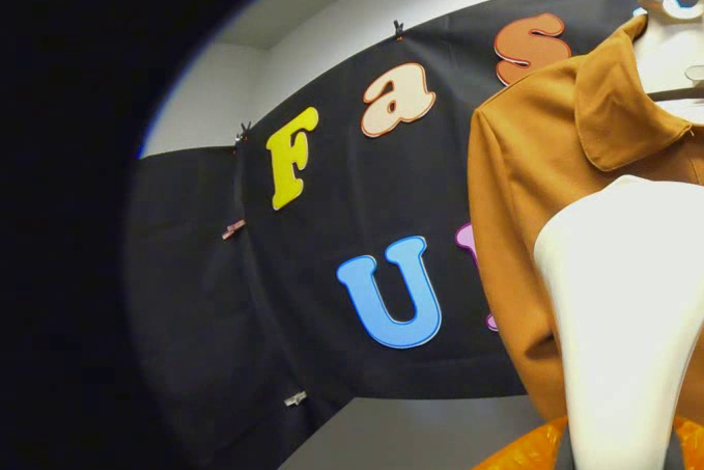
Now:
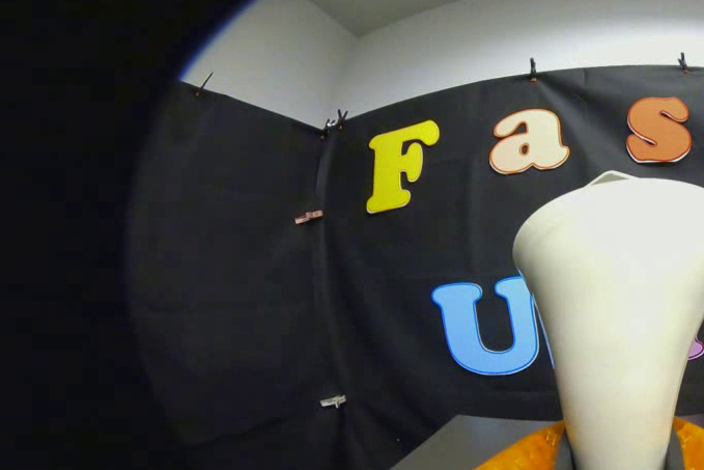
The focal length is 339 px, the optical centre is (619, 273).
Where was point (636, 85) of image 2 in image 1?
[504, 14]
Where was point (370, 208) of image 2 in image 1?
[275, 205]
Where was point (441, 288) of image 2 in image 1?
[342, 267]
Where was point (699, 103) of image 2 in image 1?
[579, 14]
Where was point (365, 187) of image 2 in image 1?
[268, 187]
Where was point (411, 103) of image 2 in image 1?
[297, 96]
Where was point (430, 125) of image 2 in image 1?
[310, 111]
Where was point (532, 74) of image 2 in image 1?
[397, 34]
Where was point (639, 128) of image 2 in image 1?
[508, 52]
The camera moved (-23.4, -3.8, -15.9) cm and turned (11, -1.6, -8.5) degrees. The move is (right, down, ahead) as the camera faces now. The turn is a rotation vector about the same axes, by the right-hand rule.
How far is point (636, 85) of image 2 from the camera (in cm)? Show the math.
In image 1: (504, 14)
Lens distortion: too large to triangulate
Estimated depth ~ 93.4 cm
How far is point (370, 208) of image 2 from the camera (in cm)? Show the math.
In image 1: (275, 205)
Lens distortion: too large to triangulate
Estimated depth ~ 86.4 cm
